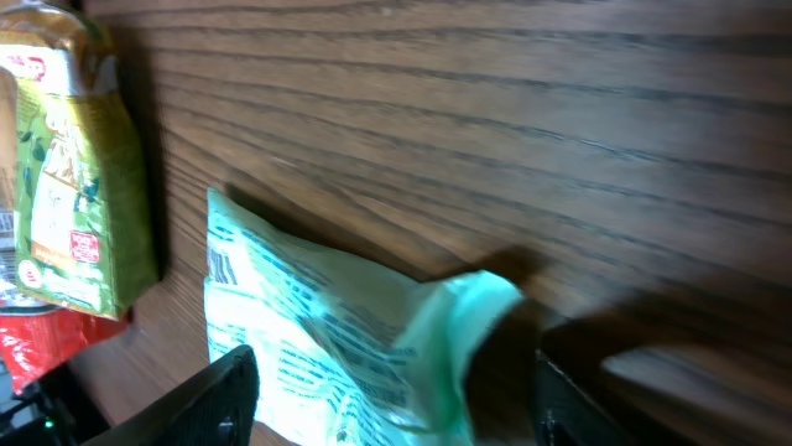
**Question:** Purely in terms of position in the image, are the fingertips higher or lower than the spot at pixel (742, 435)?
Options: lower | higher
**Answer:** higher

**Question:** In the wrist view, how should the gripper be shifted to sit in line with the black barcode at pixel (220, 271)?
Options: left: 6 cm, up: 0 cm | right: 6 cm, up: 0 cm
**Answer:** left: 6 cm, up: 0 cm

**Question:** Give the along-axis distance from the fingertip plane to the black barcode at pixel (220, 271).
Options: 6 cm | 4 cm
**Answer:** 4 cm

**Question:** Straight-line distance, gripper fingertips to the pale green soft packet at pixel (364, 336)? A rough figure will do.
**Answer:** 1 cm

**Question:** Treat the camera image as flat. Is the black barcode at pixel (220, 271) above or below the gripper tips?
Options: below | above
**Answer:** above

